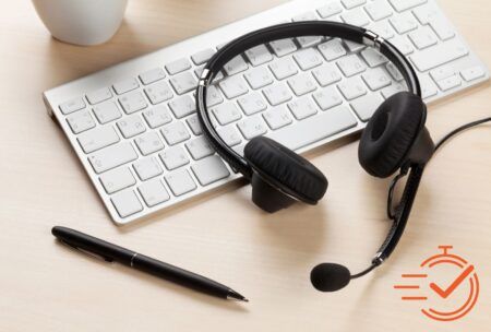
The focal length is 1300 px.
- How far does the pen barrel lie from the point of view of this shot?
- 87.2 cm
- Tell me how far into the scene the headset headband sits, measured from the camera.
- 97.9 cm
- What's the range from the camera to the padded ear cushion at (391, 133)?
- 87.3 cm
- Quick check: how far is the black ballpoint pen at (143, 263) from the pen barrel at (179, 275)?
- 2.6 cm
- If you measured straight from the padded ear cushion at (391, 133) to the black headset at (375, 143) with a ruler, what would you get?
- 1.6 cm
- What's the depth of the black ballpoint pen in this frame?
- 87.7 cm
